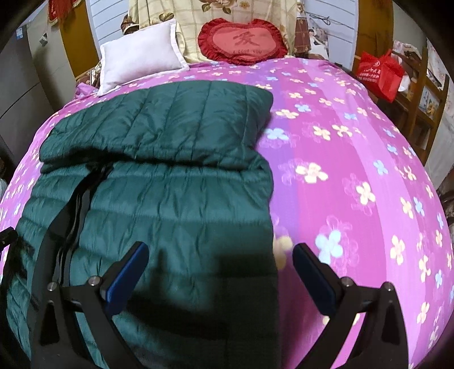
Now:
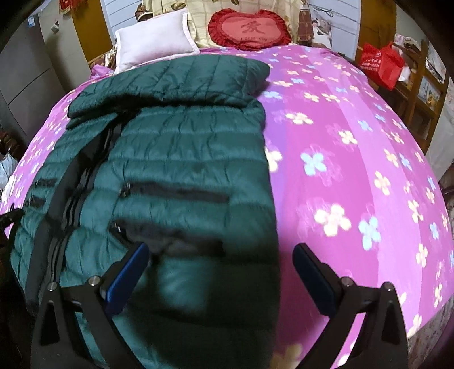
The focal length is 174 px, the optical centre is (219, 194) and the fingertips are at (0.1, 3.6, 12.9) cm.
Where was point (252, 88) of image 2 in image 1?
[254, 132]
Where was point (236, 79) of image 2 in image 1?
[233, 125]
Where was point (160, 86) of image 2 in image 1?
[133, 136]
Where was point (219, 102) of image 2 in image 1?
[210, 164]
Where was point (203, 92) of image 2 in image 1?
[187, 150]
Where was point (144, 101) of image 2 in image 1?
[115, 155]
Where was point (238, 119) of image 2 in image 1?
[237, 192]
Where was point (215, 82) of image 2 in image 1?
[204, 132]
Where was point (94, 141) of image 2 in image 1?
[63, 213]
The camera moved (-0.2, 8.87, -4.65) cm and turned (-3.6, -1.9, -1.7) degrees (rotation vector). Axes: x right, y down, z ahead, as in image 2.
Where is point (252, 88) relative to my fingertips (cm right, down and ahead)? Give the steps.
In image 1: (254, 132)
Lens distortion: too large to triangulate
Depth ~ 24.8 cm
Right of the camera ~ 5.6 cm
Down from the camera ~ -17.7 cm
Offset = (right, down, depth) - fingertips = (5.6, -17.7, 24.8) - (0.1, 3.6, 12.9) = (5.5, -21.3, 11.9) cm
Would the fingertips close on that exact spot? no
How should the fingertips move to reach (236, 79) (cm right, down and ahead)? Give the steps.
In image 1: (233, 125)
Lens distortion: too large to triangulate
Depth ~ 22.5 cm
Right of the camera ~ 2.7 cm
Down from the camera ~ -17.6 cm
Offset = (right, down, depth) - fingertips = (2.7, -17.6, 22.5) - (0.1, 3.6, 12.9) = (2.6, -21.2, 9.6) cm
Would the fingertips close on that exact spot? no
